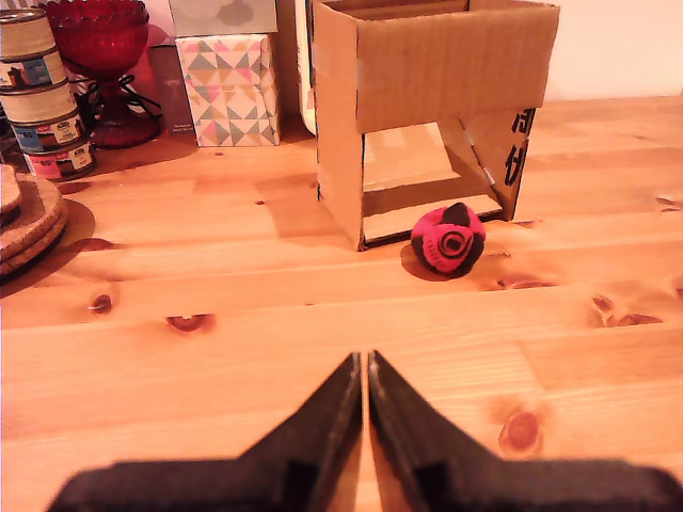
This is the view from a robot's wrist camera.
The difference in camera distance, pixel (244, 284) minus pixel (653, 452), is 12.6 centimetres.
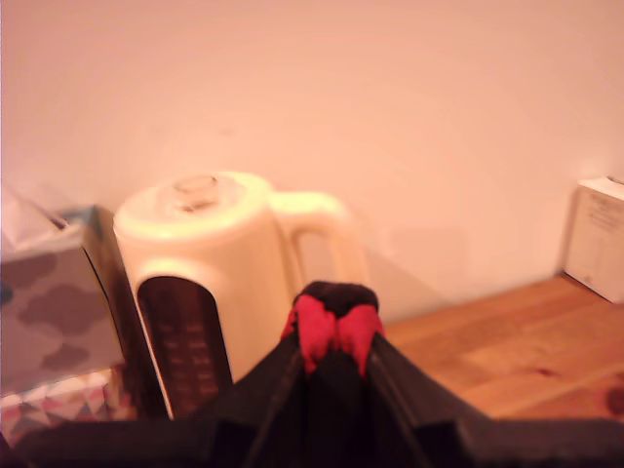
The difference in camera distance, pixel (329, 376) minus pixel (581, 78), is -43.9 centimetres.
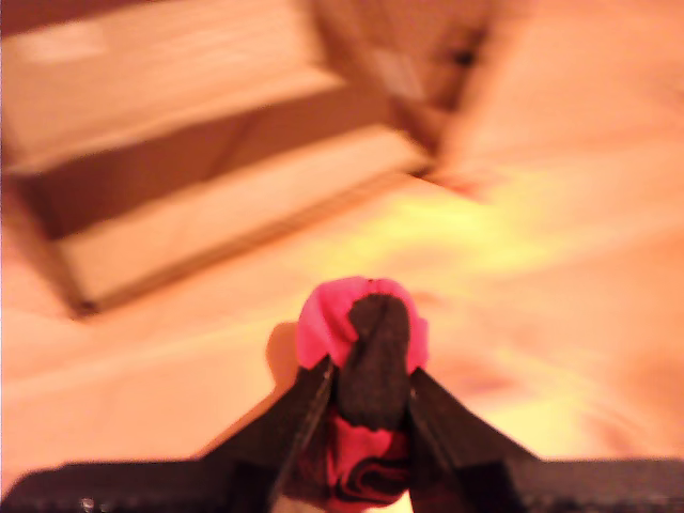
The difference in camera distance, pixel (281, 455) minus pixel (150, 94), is -11.5 centimetres.
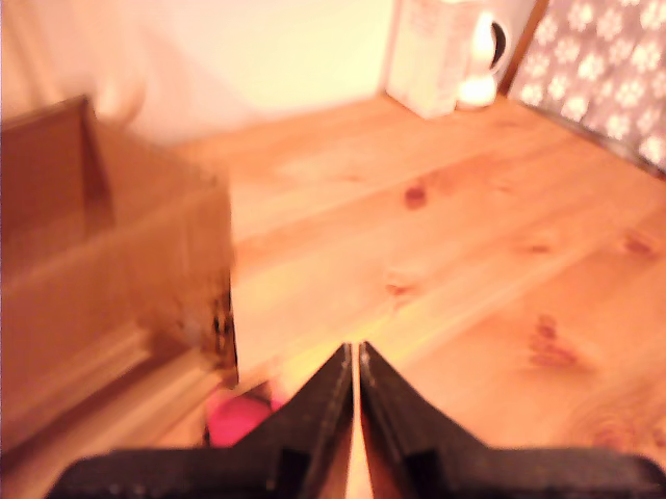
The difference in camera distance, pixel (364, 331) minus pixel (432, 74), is -22.8 centimetres.
